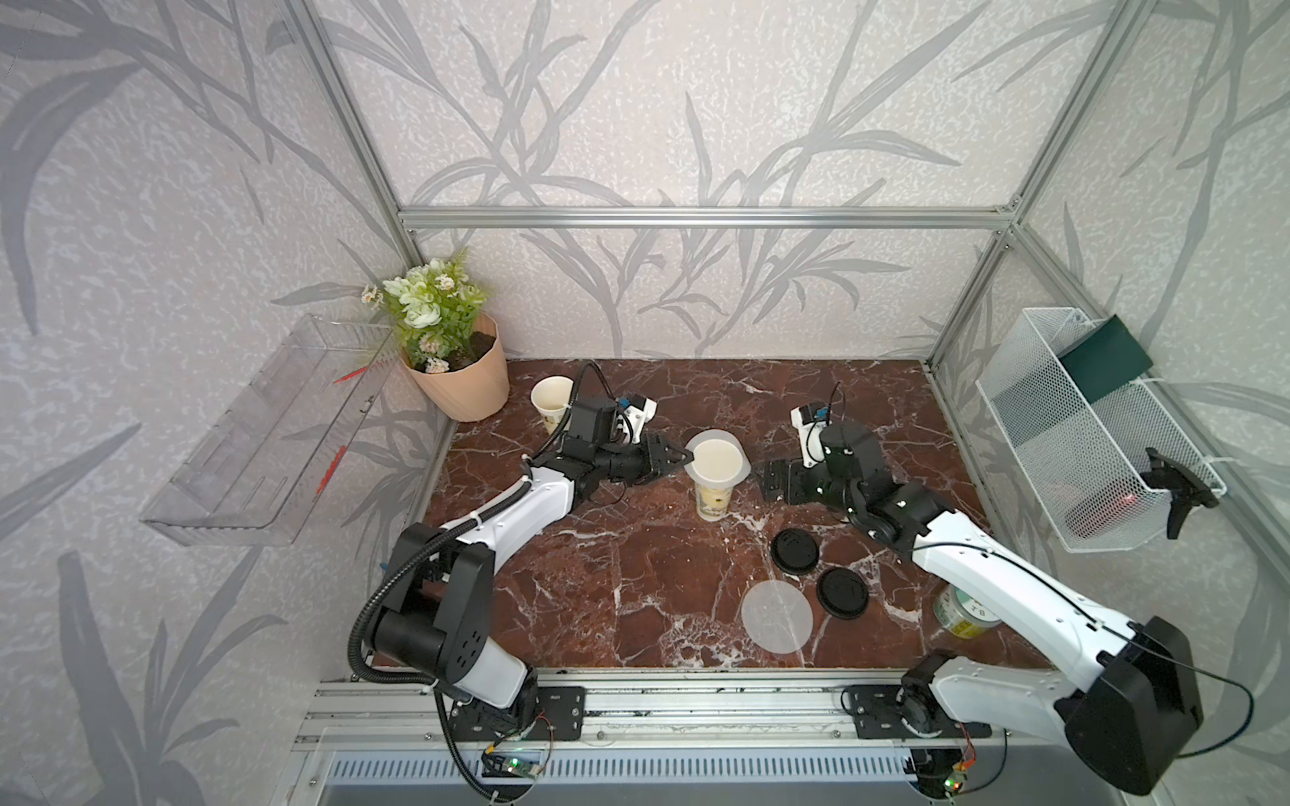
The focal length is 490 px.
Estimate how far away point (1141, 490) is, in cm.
59.2
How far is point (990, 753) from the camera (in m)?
0.72
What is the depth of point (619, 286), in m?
1.11
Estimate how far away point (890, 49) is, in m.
0.77
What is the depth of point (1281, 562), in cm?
54.0
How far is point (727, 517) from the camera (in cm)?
96.3
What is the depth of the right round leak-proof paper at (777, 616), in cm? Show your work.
Actual size ≈ 11.8 cm
Opposite edges: (745, 600), (809, 632)
Size in pixels = √((809 − 745)² + (632 − 600)²) = 72 px
Depth = focal length × actual size / size in pixels = 490 × 11.8 / 72 = 80.3 cm
